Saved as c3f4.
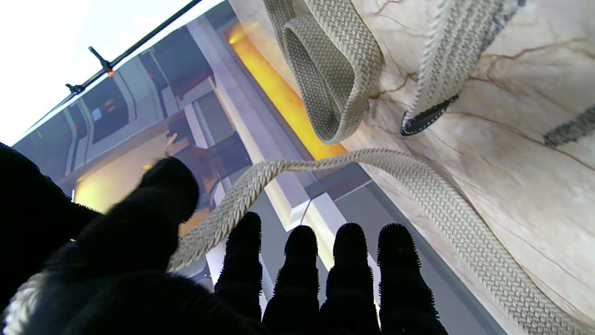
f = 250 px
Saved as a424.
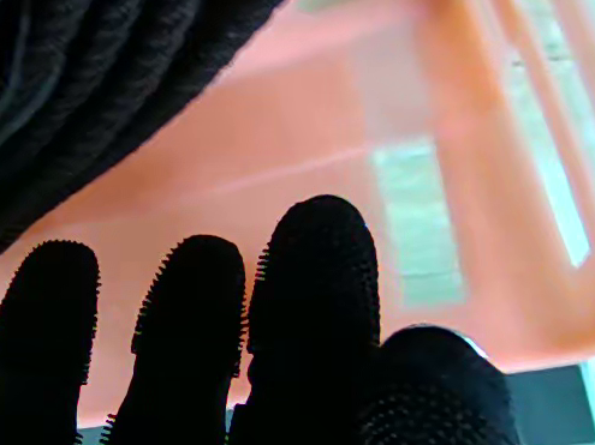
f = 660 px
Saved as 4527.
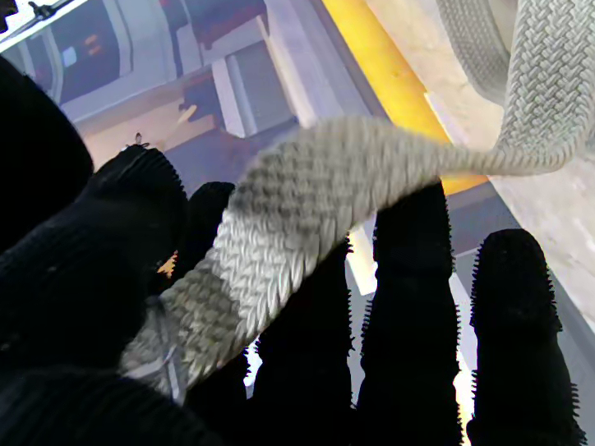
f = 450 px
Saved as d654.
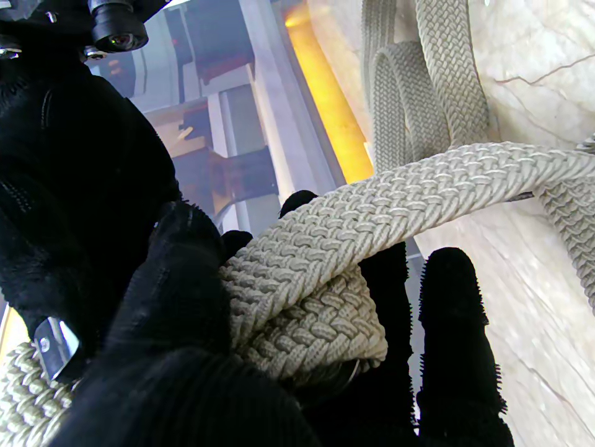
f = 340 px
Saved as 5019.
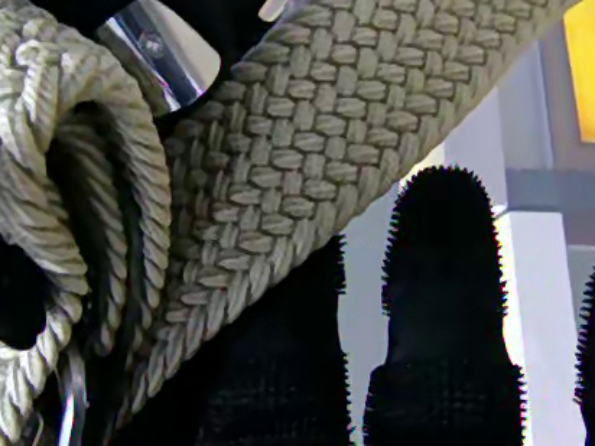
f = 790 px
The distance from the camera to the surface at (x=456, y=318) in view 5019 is 4.5 inches.
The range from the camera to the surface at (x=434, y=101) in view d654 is 11.1 inches.
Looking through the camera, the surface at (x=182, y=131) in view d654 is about 27.4 inches away.
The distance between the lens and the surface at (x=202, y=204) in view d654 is 23.0 inches.
